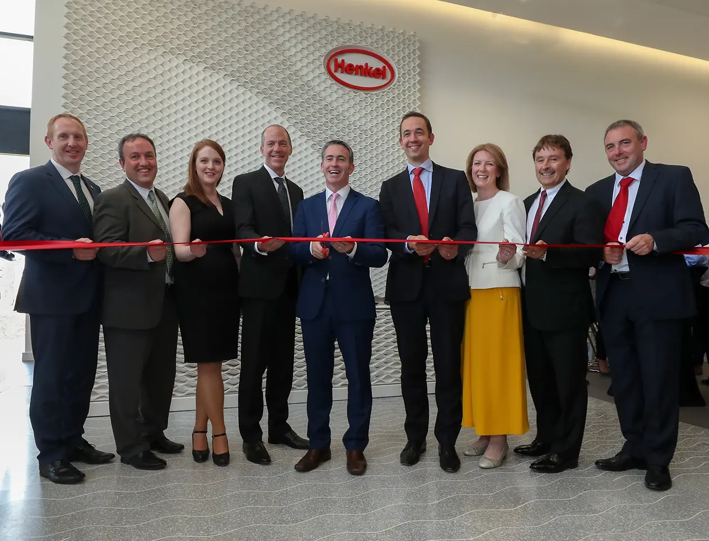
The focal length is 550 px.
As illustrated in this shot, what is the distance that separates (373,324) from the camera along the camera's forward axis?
3.34 m

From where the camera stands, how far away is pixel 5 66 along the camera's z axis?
659cm

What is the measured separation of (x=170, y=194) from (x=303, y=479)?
11.2 feet

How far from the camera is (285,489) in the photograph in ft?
9.75

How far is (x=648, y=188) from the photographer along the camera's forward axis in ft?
10.4

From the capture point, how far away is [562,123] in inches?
285

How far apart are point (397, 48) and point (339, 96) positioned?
36.7 inches

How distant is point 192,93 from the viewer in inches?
214

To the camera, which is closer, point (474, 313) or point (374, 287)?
point (474, 313)

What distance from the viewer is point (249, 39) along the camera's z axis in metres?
5.61

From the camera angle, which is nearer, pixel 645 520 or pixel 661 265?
pixel 645 520

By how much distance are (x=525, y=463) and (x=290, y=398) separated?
8.42ft

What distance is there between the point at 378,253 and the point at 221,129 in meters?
3.11

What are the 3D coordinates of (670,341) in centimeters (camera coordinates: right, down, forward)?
(179, 40, 311)

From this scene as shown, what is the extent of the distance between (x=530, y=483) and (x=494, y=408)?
0.46 metres

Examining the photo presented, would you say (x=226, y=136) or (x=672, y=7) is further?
(x=672, y=7)

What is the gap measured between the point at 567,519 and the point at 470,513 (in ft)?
1.49

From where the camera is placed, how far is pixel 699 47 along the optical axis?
775 centimetres

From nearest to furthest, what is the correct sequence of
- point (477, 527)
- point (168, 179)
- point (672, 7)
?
point (477, 527) → point (168, 179) → point (672, 7)

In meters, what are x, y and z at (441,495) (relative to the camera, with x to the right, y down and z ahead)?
(0.46, 1.19, 2.89)

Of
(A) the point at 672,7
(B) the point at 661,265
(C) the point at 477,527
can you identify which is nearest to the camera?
(C) the point at 477,527

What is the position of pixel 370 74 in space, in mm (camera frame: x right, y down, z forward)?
(181, -2175, 6074)

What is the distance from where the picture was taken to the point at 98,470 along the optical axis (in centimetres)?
328
